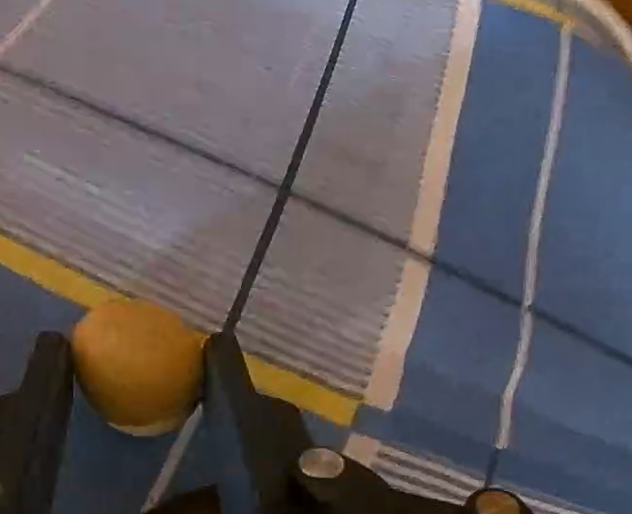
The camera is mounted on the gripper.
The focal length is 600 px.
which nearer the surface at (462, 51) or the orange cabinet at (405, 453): Not found
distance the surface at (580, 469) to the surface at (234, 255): 114 mm
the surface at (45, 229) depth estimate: 130 mm
